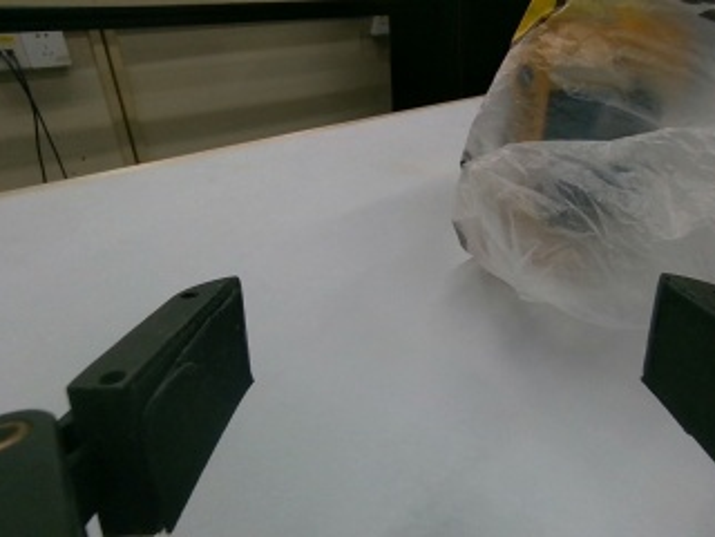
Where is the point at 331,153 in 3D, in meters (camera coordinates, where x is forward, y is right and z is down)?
(0.466, -0.023, -0.110)

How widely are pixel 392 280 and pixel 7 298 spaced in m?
0.216

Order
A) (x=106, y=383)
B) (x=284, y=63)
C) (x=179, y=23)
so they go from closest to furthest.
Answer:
(x=106, y=383), (x=179, y=23), (x=284, y=63)

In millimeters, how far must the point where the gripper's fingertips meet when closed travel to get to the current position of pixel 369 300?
167

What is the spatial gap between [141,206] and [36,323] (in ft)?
0.433

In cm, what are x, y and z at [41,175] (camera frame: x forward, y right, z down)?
(139.3, -85.6, -25.3)

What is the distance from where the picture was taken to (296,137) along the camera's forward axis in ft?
1.660

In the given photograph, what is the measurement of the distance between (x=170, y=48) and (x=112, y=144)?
331 mm

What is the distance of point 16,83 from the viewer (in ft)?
4.253

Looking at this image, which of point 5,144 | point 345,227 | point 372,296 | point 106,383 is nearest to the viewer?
point 106,383

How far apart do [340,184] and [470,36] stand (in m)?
1.081

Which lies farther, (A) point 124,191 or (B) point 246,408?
(A) point 124,191

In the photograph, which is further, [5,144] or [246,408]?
[5,144]

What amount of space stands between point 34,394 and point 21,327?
0.182 feet

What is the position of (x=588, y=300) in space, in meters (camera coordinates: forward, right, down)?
(0.218, 0.108, 0.015)

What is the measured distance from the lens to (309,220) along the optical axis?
0.356 metres

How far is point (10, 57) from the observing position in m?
1.270

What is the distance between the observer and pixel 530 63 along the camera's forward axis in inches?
9.77

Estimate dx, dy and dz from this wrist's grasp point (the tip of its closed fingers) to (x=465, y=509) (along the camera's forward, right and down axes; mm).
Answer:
(62, 20, 81)

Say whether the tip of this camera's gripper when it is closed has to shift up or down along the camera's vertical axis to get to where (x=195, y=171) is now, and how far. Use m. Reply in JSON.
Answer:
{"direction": "up", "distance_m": 0.092}

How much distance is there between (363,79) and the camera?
6.372 feet

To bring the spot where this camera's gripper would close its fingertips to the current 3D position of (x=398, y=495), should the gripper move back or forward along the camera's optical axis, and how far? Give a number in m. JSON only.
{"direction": "forward", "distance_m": 0.068}

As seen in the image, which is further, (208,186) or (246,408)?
(208,186)

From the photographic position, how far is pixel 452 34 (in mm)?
1301

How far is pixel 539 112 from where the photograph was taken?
0.247 m

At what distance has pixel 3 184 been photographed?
4.427 feet

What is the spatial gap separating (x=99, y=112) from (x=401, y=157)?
127.9cm
